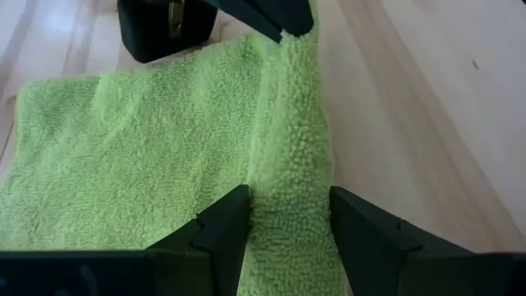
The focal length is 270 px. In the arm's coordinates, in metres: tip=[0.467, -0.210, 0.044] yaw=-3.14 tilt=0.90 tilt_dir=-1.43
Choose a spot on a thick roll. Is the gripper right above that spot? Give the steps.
Thick roll: at (289, 156)
Spot straight below the gripper: (289, 197)
Offset right in the image ≈ 0.002 m
Offset up in the image ≈ 0.013 m
Image right, in the arm's axes = (cos(yaw), sin(yaw)) = (cos(-3.14), sin(-3.14)) = (-1.000, -0.002)
Image up, in the arm's axes = (-sin(yaw), cos(yaw)) = (0.002, -1.000)
Move = offset right × image right + offset up × image up = 0.002 × (-1.000, -0.002) + 0.013 × (0.002, -1.000) = (-0.002, -0.013) m
Target = tip + move = (0.467, -0.210) + (-0.002, -0.013) = (0.465, -0.223) m
Distance to move = √((-0.002)² + (-0.013)²) = 0.013 m
Lined up (within 0.02 m)? 0.013 < 0.02, so yes
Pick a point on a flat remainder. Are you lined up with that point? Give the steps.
Flat remainder: at (123, 156)
Spot straight below the gripper: (289, 197)
Offset right in the image ≈ -0.105 m
Offset up in the image ≈ 0.044 m
Image right, in the arm's axes = (cos(yaw), sin(yaw)) = (cos(-3.14), sin(-3.14)) = (-1.000, -0.002)
Image up, in the arm's axes = (-sin(yaw), cos(yaw)) = (0.002, -1.000)
Move = offset right × image right + offset up × image up = -0.105 × (-1.000, -0.002) + 0.044 × (0.002, -1.000) = (0.105, -0.044) m
Target = tip + move = (0.467, -0.210) + (0.105, -0.044) = (0.572, -0.254) m
Distance to move = √(0.105² + (-0.044)²) = 0.114 m
Lined up (within 0.02 m)? 0.114 ≥ 0.02, so no
